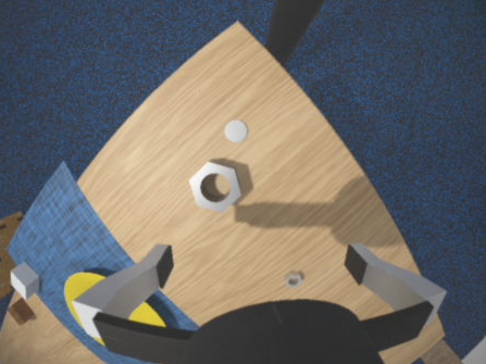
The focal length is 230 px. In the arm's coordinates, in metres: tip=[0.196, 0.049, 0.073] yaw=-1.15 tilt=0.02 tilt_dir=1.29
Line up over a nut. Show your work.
Nut: pixel (209, 198)
Spot straight below the gripper: (255, 213)
Gap right in the image ≈ -0.041 m
Gap up in the image ≈ 0.018 m
Image right, in the arm's axes = (cos(yaw), sin(yaw)) = (cos(-1.15), sin(-1.15)) = (0.408, -0.913)
Image up, in the arm's axes = (-sin(yaw), cos(yaw)) = (0.913, 0.408)
Move = gap right * image right + gap up * image up = -0.041 * (0.408, -0.913) + 0.018 * (0.913, 0.408) = (0.000, 0.045) m
New position = tip + move = (0.196, 0.049) + (0.000, 0.045) = (0.196, 0.094) m
Distance to move = sqrt(0.000^2 + 0.045^2) = 0.045 m
Lined up already (within 0.02 m)? 0.045 >= 0.02, so no
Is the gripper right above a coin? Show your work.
Coin: pixel (235, 130)
Spot straight below the gripper: (255, 213)
Gap right in the image ≈ -0.020 m
Gap up in the image ≈ 0.076 m
Image right, in the arm's axes = (cos(yaw), sin(yaw)) = (cos(-1.15), sin(-1.15)) = (0.408, -0.913)
Image up, in the arm's axes = (-sin(yaw), cos(yaw)) = (0.913, 0.408)
Move = gap right * image right + gap up * image up = -0.020 * (0.408, -0.913) + 0.076 * (0.913, 0.408) = (0.061, 0.049) m
New position = tip + move = (0.196, 0.049) + (0.061, 0.049) = (0.257, 0.098) m
Distance to move = sqrt(0.061^2 + 0.049^2) = 0.078 m
Lined up (within 0.02 m)? 0.078 >= 0.02, so no
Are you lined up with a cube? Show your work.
Cube: pixel (25, 280)
Spot straight below the gripper: (255, 213)
Gap right in the image ≈ -0.340 m
Gap up in the image ≈ -0.133 m
Image right, in the arm's axes = (cos(yaw), sin(yaw)) = (cos(-1.15), sin(-1.15)) = (0.408, -0.913)
Image up, in the arm's axes = (-sin(yaw), cos(yaw)) = (0.913, 0.408)
Move = gap right * image right + gap up * image up = -0.340 * (0.408, -0.913) + (-0.133) * (0.913, 0.408) = (-0.260, 0.256) m
New position = tip + move = (0.196, 0.049) + (-0.260, 0.256) = (-0.064, 0.305) m
Distance to move = sqrt((-0.260)^2 + 0.256^2) = 0.365 m
Lined up (within 0.02 m)? 0.365 >= 0.02, so no
